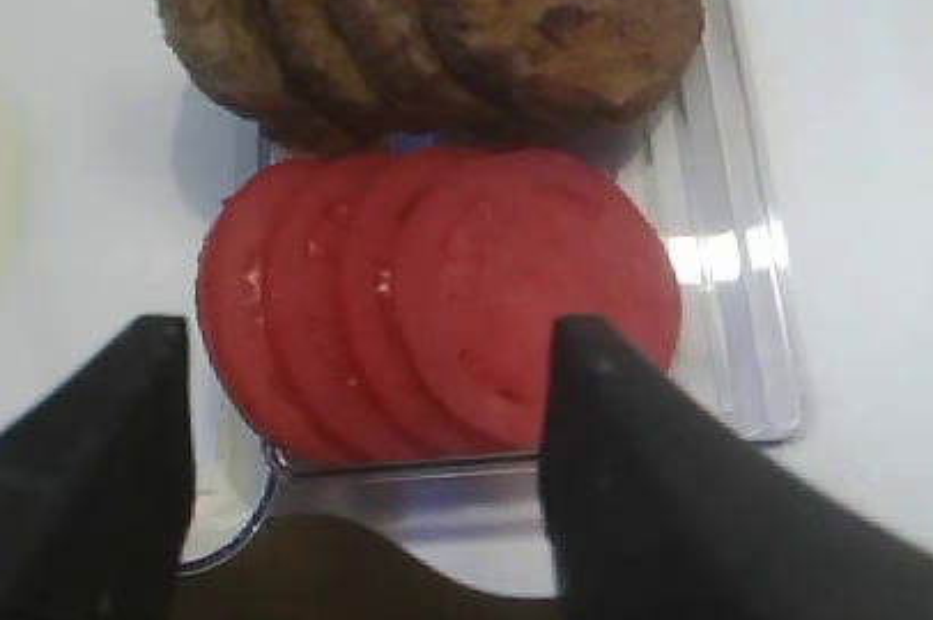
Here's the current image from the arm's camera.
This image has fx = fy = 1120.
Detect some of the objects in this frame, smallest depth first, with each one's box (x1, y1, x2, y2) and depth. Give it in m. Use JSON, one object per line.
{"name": "red tomato slice", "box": [198, 158, 356, 464], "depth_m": 0.279}
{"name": "red tomato slice", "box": [340, 145, 506, 455], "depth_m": 0.285}
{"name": "red tomato slice", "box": [264, 152, 427, 462], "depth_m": 0.289}
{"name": "red tomato slice", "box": [395, 149, 683, 448], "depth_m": 0.297}

